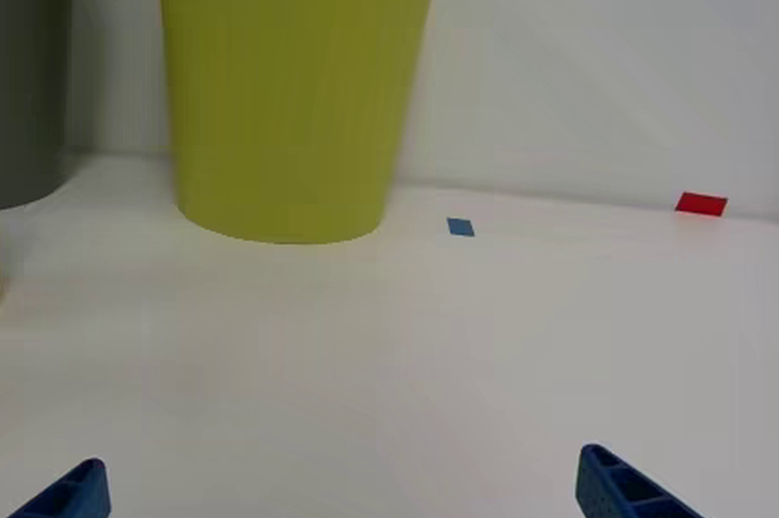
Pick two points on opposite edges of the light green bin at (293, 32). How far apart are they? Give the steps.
Actual size: about 16.6 cm
Opposite edges: (166, 42), (415, 64)
Size in the image = sqrt((415 - 166)^2 + (64 - 42)^2) = 250 px
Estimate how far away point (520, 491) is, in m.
0.283
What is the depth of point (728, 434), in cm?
33.4
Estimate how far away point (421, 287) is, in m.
0.454
